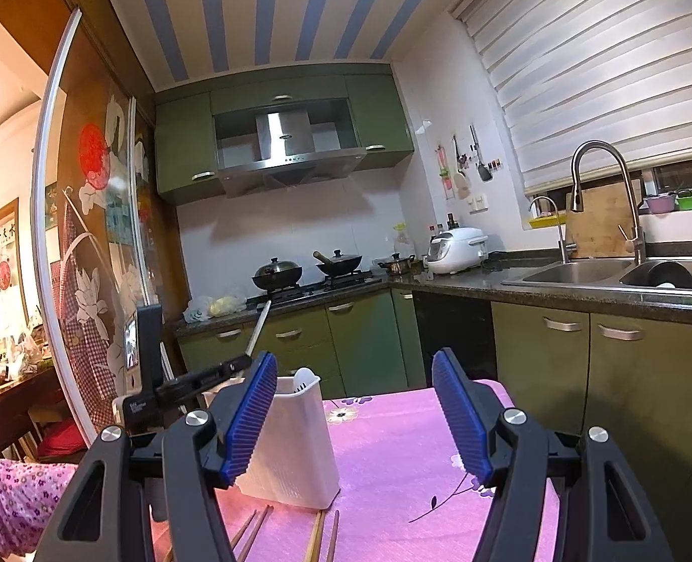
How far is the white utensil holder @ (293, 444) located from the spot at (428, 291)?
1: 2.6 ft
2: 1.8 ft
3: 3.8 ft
3

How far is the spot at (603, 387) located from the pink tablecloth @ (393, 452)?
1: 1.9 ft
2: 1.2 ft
1

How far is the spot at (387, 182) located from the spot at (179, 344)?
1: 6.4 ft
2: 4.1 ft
1

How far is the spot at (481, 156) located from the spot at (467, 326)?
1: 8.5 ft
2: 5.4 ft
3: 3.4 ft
3

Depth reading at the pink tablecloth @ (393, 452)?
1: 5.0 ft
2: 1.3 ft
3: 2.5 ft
2

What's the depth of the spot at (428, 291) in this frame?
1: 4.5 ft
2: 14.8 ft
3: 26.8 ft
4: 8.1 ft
1

